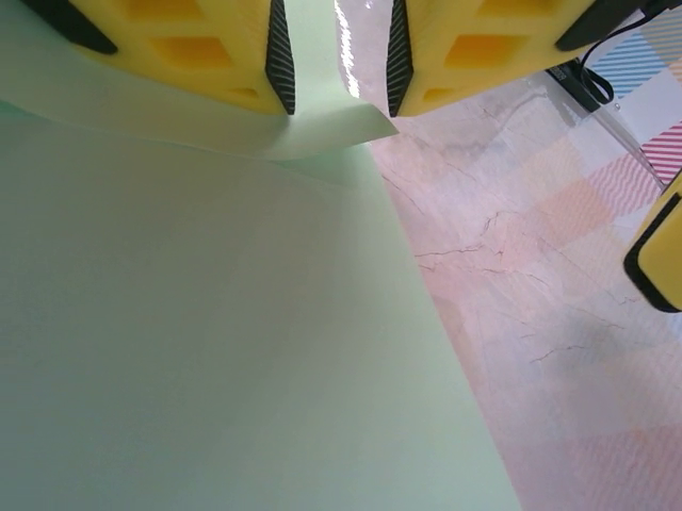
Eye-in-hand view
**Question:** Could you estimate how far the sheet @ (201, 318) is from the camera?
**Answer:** 5.7 centimeters.

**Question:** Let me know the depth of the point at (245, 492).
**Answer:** 5.0 centimeters.

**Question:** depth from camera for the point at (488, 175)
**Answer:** 15.2 centimeters.

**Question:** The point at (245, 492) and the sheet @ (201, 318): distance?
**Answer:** 2.2 centimeters.

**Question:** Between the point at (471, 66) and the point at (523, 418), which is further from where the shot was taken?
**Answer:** The point at (523, 418).

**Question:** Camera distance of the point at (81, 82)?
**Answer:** 6.2 centimeters.

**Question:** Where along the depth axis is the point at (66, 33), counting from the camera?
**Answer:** 5.8 centimeters.

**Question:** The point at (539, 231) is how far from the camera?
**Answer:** 15.9 centimeters.

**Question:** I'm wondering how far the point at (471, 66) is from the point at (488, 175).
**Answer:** 8.8 centimeters.

